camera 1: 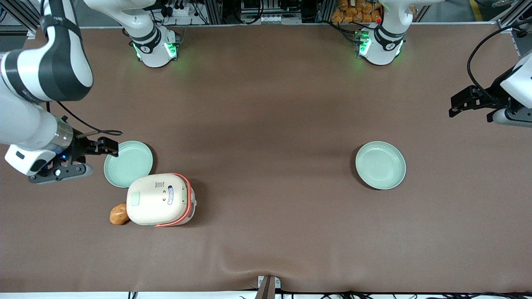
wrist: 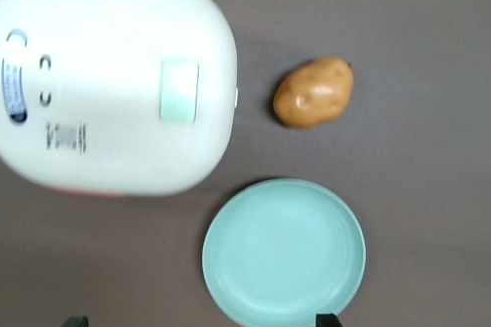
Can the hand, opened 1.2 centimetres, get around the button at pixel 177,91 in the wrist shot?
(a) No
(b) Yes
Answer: a
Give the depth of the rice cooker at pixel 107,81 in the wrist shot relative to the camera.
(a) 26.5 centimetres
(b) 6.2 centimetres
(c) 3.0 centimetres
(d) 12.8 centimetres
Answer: a
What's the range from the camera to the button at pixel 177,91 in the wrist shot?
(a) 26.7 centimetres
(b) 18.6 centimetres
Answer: a
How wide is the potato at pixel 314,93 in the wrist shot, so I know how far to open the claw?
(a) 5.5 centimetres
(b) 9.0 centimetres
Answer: b
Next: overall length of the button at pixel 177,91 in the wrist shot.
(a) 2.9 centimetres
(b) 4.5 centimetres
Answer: b
